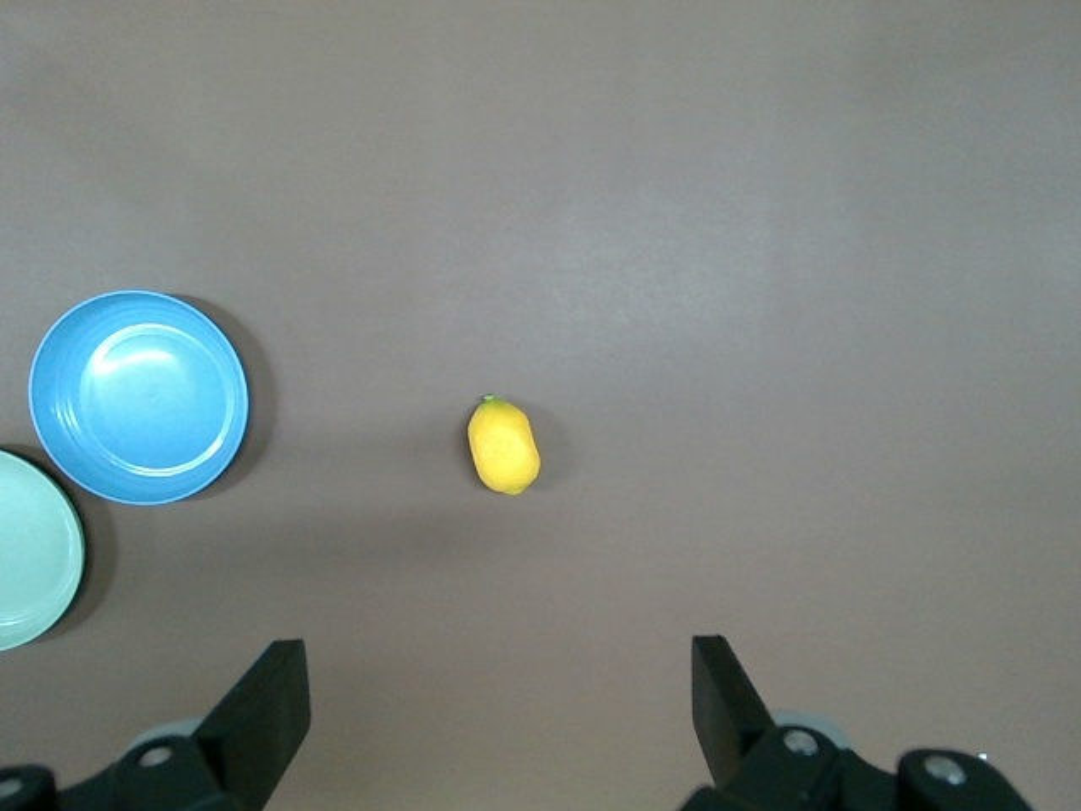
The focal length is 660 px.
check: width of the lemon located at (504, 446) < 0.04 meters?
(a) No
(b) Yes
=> a
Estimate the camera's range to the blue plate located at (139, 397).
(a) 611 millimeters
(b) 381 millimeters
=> a
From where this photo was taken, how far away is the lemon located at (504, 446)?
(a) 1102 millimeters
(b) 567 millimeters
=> b
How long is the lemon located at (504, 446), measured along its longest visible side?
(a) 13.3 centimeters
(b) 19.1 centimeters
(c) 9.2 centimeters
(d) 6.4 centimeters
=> c
